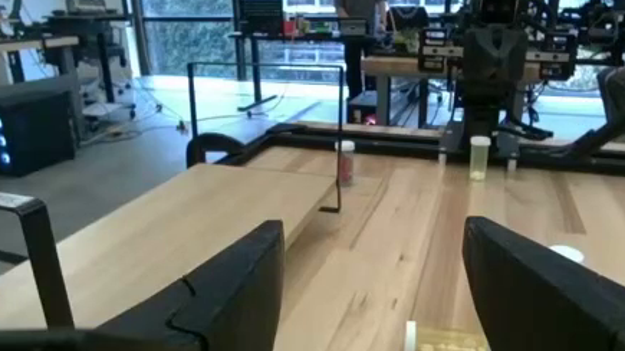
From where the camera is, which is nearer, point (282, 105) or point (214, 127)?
point (214, 127)

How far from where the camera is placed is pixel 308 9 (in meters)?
4.49

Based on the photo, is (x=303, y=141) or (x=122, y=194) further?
(x=122, y=194)

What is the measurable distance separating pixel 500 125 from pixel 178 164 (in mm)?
2729

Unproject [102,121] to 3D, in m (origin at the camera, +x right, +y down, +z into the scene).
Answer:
(-1.804, -0.467, 4.054)

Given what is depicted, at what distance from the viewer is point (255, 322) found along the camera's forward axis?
0.08 metres

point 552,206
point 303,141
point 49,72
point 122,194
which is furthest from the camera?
point 49,72

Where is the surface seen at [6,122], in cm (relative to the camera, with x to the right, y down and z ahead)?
(-192.0, -33.1, 296.5)

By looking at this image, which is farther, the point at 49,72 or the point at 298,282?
the point at 49,72

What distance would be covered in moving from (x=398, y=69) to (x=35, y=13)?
132.94 inches

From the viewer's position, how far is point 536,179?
2.167 feet

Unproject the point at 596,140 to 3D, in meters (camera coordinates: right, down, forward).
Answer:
(0.424, -0.052, 0.670)

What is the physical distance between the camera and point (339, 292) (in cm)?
42.5

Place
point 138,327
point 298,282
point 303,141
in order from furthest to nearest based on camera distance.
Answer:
point 303,141, point 298,282, point 138,327

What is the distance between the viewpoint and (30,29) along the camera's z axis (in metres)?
3.43

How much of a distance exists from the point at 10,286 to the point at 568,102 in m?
3.57

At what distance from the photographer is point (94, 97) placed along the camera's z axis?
430.0cm

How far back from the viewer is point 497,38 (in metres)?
0.54

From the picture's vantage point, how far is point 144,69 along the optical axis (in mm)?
5279

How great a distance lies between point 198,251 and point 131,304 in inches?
3.18

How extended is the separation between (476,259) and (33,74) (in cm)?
410.7

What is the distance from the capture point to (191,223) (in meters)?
0.47

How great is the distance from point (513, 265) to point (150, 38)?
562.7 cm
